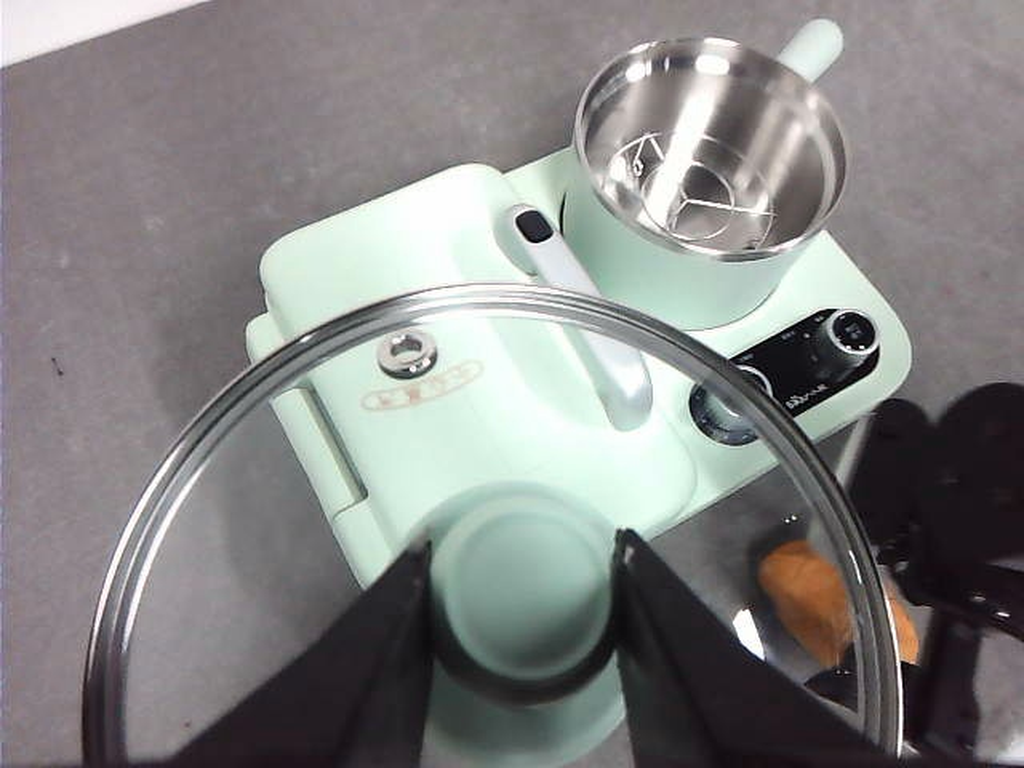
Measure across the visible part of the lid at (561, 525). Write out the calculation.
Actual size ≈ 15.4 cm
Edges: (128, 525), (856, 525)
Size in the image = 856 - 128 = 728 px
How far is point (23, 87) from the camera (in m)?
0.575
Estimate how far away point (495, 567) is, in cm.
11.2
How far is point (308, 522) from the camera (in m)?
0.454
